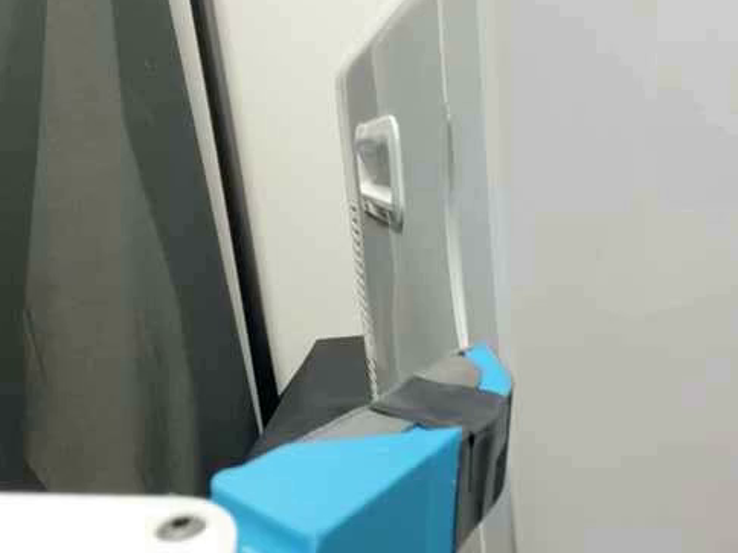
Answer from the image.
Range to the point at 157,253 (m)? No need to be exact.

Around 0.97 m

Check if the point at 96,262 is closer to camera than the point at 308,19. Answer yes or no.

Yes

Which sits further from the lens, the point at 301,185 or the point at 144,364?

The point at 301,185

Work out how far the point at 160,60 is from the camera's viewpoint. Report lengths in m. No need to be exact.

Around 0.97 m

At what distance from the camera does the point at 188,409 appear (m)? No need to be exact.

Around 1.00 m

